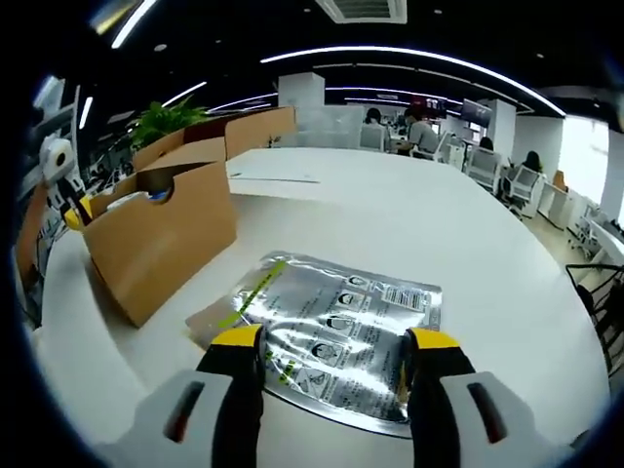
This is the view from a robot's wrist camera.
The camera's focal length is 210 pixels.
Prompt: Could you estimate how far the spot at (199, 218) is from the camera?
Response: About 0.161 m

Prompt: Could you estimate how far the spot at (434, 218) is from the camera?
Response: About 0.275 m

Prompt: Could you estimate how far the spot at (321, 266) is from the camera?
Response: About 0.180 m

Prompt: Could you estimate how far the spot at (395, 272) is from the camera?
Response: About 0.176 m

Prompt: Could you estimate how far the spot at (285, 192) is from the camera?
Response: About 0.359 m

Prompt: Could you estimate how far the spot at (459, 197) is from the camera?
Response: About 0.373 m

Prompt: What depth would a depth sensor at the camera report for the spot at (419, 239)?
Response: About 0.226 m

